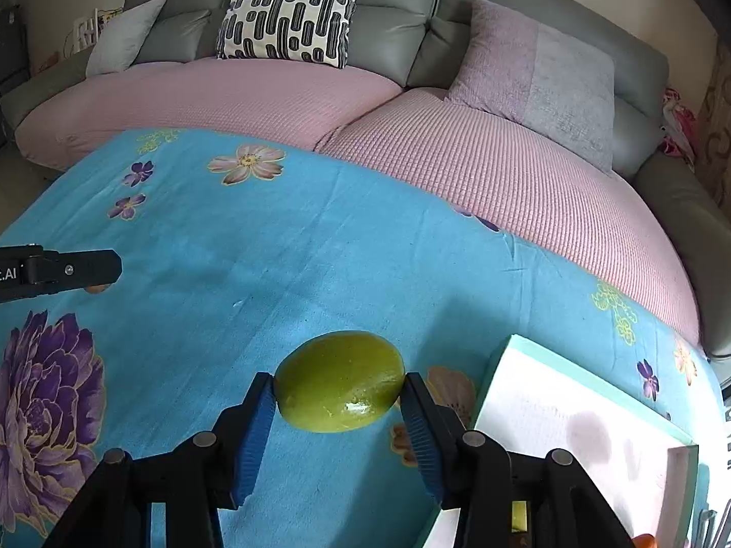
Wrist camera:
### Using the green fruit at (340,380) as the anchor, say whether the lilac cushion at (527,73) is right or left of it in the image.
right

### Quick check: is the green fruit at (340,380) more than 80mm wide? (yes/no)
no

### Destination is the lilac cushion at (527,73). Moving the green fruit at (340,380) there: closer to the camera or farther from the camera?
farther

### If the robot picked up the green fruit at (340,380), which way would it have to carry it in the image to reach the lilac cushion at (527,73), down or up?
up

